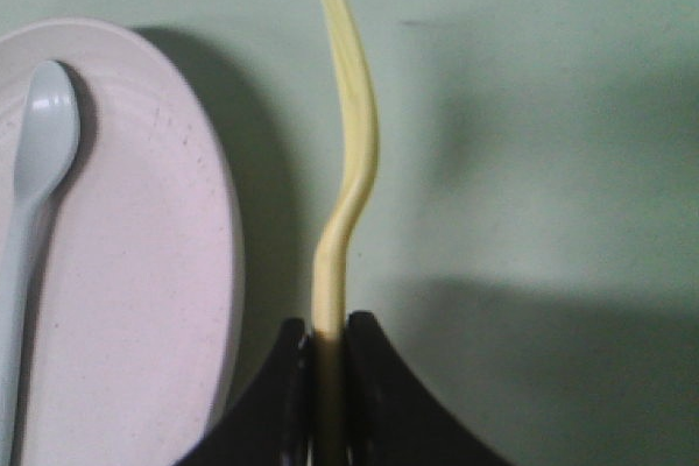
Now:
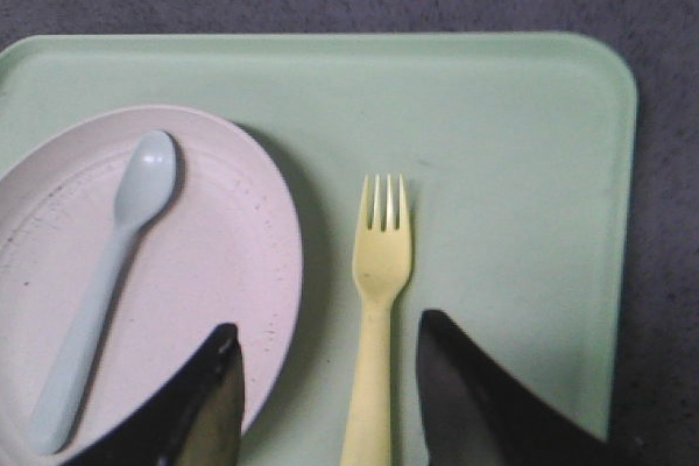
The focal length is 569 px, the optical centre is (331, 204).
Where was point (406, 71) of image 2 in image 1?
out of view
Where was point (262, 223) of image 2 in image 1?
[195, 163]
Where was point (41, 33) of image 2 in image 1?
out of view
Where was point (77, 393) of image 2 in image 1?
[5, 430]
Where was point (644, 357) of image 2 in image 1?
out of view
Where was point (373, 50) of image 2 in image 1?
out of view
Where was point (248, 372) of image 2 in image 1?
[200, 384]
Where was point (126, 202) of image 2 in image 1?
[31, 166]
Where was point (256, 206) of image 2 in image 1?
[185, 141]
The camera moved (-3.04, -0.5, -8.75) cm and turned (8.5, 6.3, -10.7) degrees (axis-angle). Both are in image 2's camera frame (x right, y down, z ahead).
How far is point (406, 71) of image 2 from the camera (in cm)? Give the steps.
Same point in image 1: out of view, so can't triangulate
Estimated depth ≈ 27.8 cm
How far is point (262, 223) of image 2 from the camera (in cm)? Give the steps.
Same point in image 1: (195, 163)
Lens distortion: small
Corrected for the turn = (195, 163) rotated by (-8.5, -6.3, 10.7) degrees = (130, 216)
Shift in x = 130 - 262 = -132 px
Pixels from centre = 130 - 331 = -201 px
Depth = (focal length * move right - pixels from centre * move ahead) / shift = (569 * (-3.04) - (-201) * (-8.75)) / (-132) = (-1729.76 - 1758.75) / (-132) = -3488.51 / (-132) = 26.4 cm
